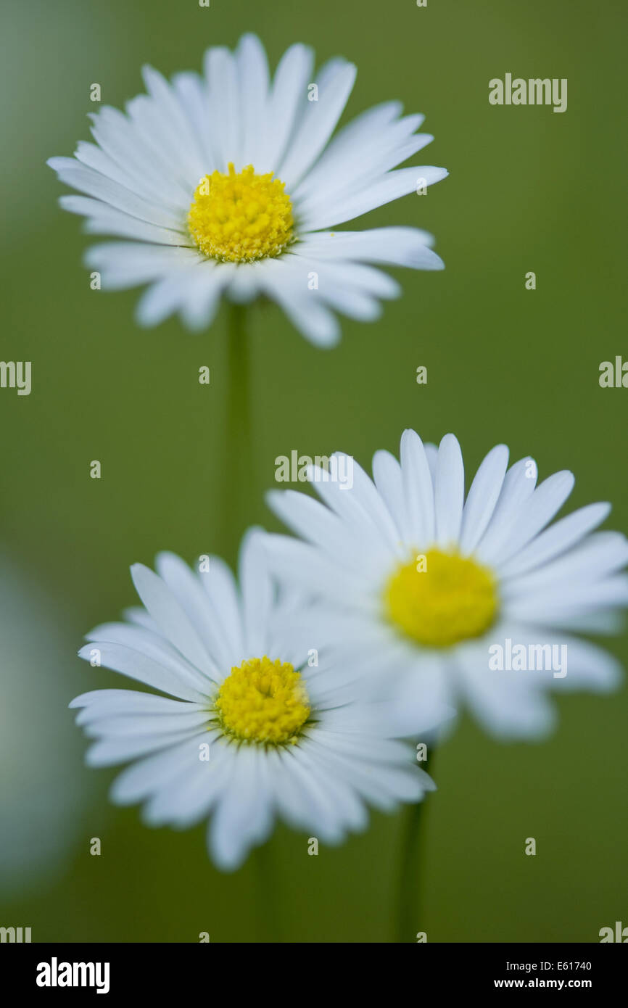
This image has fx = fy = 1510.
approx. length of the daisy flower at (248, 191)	24 millimetres
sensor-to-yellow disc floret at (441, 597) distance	83 millimetres
